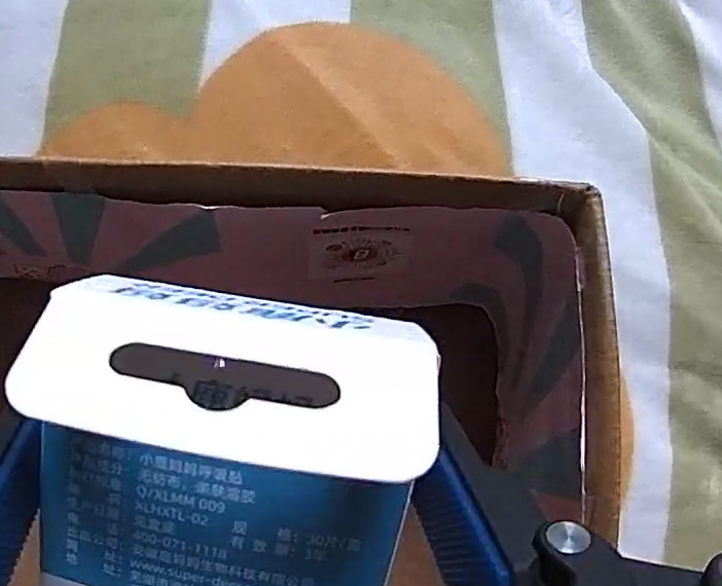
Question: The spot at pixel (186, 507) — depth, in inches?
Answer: Around 3.7 in

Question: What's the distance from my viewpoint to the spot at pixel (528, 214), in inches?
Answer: Around 6.4 in

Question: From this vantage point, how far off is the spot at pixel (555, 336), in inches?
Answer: Around 6.8 in

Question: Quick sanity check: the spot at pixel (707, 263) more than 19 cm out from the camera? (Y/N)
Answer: Y

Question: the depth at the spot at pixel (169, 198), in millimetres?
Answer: Around 158 mm

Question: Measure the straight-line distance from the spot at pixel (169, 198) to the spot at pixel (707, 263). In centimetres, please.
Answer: Around 22.7 cm

